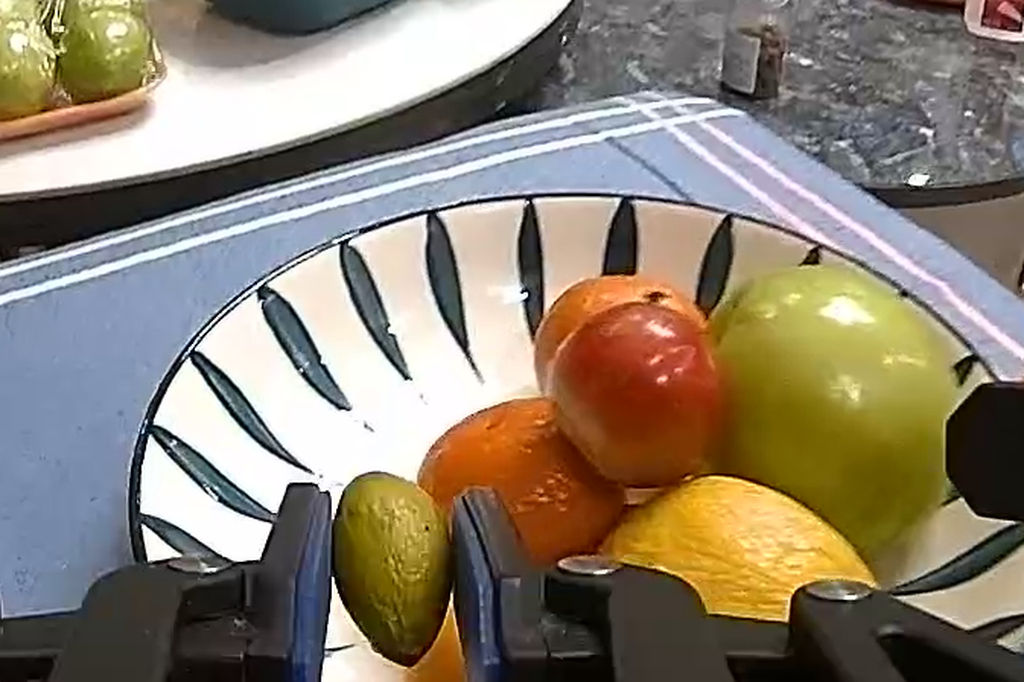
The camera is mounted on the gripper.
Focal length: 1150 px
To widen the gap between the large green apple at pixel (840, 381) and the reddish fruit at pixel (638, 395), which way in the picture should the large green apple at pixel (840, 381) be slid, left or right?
right

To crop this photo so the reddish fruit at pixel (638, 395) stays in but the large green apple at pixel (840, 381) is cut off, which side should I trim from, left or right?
right

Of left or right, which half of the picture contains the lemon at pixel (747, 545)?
right

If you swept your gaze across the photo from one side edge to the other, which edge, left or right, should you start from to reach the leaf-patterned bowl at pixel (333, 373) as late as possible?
right

